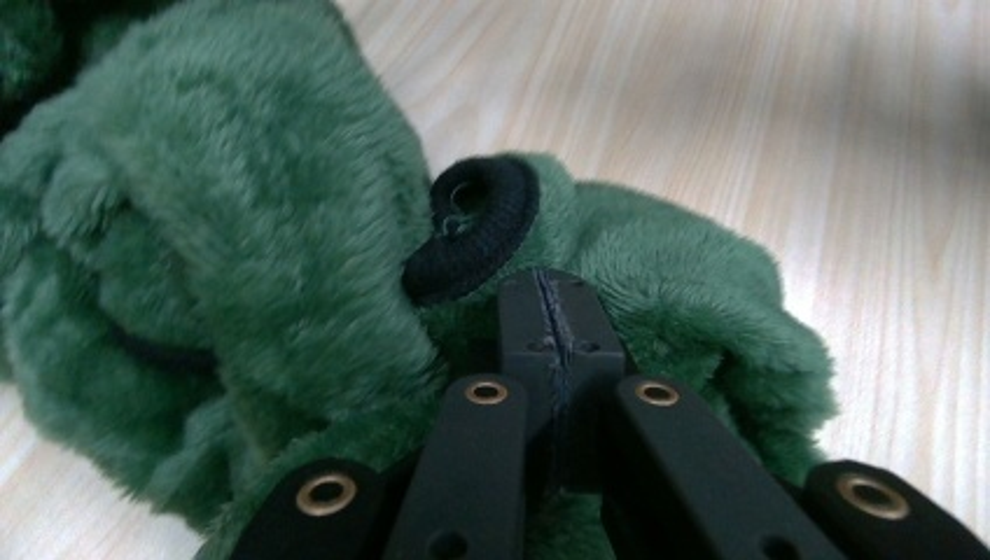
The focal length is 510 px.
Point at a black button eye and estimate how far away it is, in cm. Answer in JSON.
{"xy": [475, 227], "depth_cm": 9.7}
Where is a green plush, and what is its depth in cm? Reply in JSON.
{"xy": [236, 290], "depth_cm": 8.8}
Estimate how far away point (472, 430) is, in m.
0.063
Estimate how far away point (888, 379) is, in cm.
15.6
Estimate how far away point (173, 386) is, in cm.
10.6
